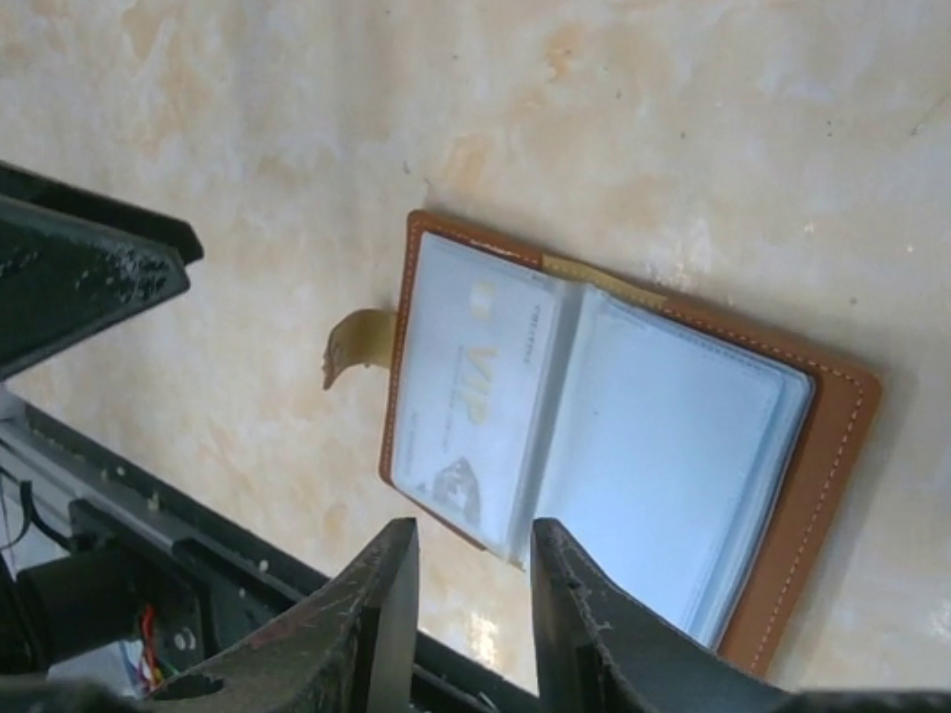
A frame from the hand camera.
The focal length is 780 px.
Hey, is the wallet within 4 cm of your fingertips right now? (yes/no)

No.

